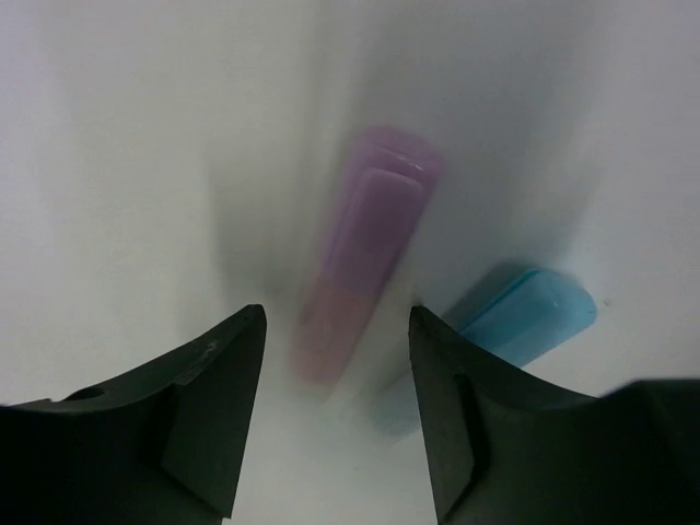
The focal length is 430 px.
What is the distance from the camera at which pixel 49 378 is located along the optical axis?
0.215 metres

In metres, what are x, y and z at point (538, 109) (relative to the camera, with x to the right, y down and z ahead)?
(0.043, -0.037, 0.098)

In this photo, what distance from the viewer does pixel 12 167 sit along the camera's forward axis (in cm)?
13.2

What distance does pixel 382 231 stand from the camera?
0.127 m

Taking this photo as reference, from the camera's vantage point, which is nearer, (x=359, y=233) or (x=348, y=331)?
(x=359, y=233)

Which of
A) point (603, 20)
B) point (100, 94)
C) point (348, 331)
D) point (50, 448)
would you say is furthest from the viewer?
point (348, 331)

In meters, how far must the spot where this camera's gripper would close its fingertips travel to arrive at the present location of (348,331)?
0.012

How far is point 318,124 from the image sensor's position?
4.26 inches

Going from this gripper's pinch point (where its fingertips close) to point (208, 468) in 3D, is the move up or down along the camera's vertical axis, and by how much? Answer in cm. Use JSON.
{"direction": "down", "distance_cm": 2.7}

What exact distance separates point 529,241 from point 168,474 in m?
0.105

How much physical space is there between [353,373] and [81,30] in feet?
0.459

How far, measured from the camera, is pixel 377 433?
0.202 metres

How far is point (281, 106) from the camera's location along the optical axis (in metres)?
0.107

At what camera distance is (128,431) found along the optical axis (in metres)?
0.061

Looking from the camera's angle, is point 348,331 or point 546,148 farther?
point 348,331

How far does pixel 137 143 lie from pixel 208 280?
0.169 ft

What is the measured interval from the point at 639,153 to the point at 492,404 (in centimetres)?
7.7

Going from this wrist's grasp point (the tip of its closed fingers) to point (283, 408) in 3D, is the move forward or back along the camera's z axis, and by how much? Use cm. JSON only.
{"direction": "forward", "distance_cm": 5.0}

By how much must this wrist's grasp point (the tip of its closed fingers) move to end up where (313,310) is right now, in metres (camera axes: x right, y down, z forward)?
(-0.008, -0.002, 0.003)

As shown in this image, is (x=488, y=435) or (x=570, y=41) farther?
(x=570, y=41)

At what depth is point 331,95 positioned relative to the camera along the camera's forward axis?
103 mm

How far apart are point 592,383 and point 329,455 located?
0.436 feet

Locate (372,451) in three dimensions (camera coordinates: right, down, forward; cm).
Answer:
(1.0, 9.2, 21.3)

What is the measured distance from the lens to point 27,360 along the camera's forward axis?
8.15 inches

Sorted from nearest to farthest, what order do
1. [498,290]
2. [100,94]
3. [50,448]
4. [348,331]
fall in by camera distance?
[50,448]
[100,94]
[498,290]
[348,331]

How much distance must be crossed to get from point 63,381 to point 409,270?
0.191m

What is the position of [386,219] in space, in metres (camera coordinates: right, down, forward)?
(0.010, -0.014, 0.123)
